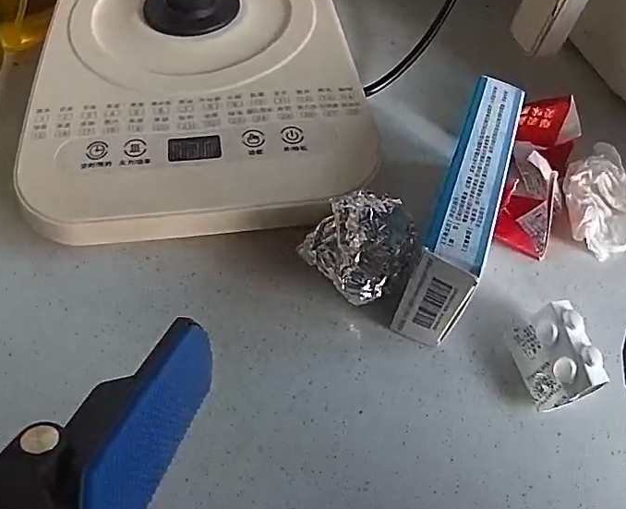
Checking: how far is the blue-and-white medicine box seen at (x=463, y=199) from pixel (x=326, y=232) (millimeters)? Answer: approx. 56 mm
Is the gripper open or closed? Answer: Can't tell, only one finger shows
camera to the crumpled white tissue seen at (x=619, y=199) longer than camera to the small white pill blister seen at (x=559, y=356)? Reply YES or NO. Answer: YES
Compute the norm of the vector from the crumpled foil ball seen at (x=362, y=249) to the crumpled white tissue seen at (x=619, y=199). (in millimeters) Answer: approx. 159 mm
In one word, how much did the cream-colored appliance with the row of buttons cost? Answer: Unknown
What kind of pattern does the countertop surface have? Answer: Small dark speckles
